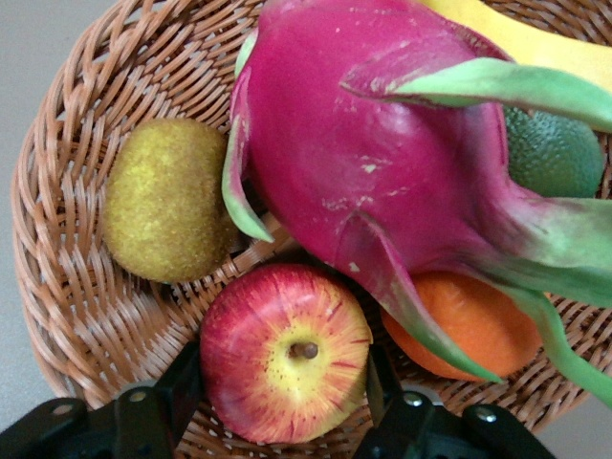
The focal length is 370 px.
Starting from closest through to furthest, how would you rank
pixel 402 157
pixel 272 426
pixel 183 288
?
pixel 402 157
pixel 272 426
pixel 183 288

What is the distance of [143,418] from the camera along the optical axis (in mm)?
100

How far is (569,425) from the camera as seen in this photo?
0.240 m

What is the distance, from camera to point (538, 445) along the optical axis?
0.093 m

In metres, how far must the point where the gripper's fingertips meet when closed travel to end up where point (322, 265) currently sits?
0.053

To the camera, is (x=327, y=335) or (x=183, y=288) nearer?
(x=327, y=335)

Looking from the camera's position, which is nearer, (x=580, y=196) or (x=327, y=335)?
(x=327, y=335)

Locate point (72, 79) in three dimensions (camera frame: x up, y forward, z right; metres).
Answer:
(0.057, 0.135, -0.087)

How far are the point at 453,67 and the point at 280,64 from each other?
5.4 centimetres

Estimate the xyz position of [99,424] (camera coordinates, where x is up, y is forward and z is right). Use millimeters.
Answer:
(-55, 106, -60)

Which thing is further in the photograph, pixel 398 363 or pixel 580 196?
pixel 398 363

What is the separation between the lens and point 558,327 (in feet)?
0.437

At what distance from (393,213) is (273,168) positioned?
0.042 m

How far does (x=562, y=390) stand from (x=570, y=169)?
0.327 ft

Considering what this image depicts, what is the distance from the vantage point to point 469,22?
0.175 metres

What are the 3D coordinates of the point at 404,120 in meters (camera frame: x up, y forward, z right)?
(0.032, 0.106, 0.027)

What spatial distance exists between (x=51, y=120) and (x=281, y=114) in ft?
0.279

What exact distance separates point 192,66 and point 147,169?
0.060 meters

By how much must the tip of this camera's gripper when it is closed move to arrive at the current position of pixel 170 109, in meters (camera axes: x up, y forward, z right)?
(0.119, 0.005, -0.053)

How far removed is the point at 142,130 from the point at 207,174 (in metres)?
0.030

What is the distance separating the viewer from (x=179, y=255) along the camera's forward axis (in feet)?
0.460

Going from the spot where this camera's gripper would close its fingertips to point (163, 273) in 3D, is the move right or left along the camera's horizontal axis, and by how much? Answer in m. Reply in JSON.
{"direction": "left", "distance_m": 0.046}

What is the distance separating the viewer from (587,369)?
0.433 ft

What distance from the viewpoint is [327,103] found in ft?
0.365

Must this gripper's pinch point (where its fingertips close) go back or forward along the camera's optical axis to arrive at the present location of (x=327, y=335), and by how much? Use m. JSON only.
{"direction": "back", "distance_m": 0.026}

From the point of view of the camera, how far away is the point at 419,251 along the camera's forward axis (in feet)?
0.397

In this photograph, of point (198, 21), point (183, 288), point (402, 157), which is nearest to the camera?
point (402, 157)
